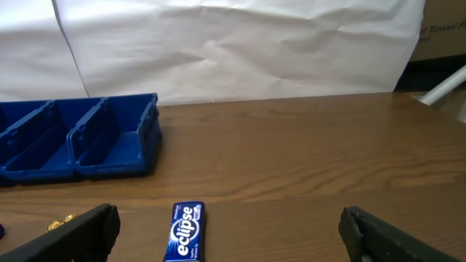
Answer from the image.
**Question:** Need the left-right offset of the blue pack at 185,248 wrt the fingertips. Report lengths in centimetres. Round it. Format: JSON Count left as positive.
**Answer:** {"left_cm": 5}

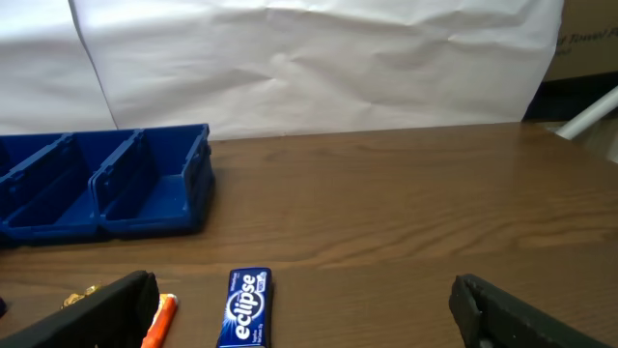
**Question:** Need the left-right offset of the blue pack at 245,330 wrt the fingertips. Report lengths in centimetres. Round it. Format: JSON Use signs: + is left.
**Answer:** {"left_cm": 5}

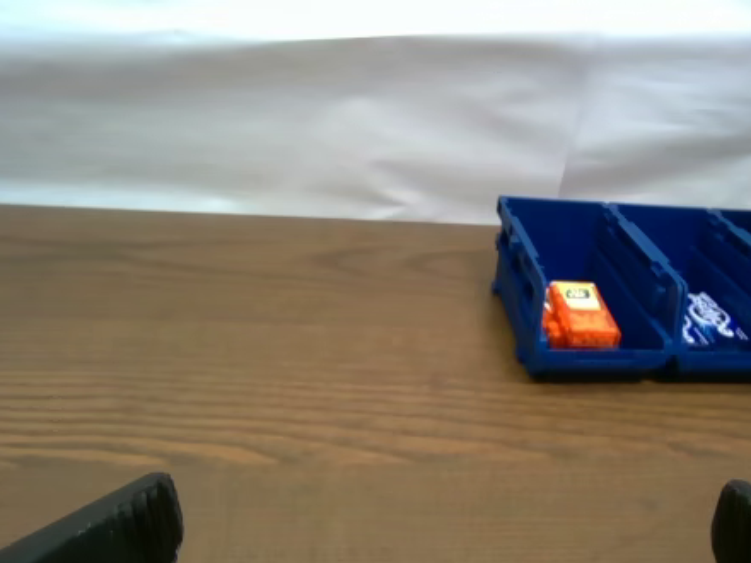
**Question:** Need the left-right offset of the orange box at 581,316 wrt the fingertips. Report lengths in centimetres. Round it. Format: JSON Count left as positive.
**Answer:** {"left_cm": -8}

